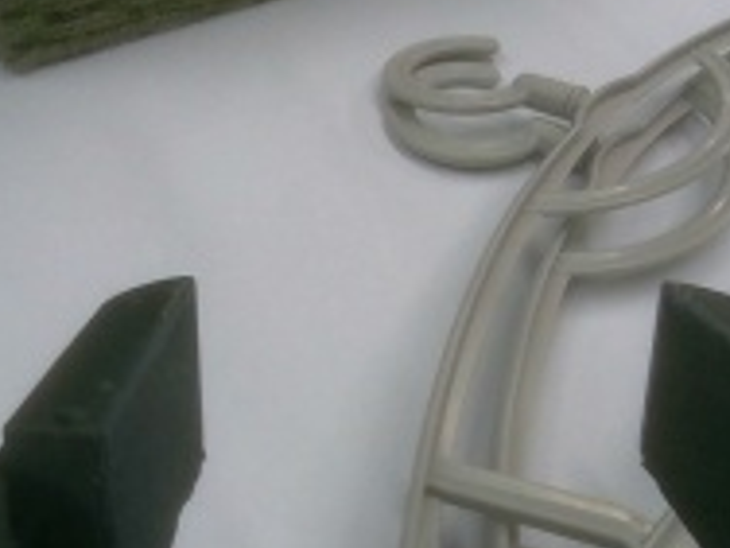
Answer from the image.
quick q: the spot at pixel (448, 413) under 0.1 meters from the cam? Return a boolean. false
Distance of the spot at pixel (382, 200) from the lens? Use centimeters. 29.1
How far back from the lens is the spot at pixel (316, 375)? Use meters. 0.243
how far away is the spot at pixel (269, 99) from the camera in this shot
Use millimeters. 328
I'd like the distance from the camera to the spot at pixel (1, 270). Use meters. 0.266
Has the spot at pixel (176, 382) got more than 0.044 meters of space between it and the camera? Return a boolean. true
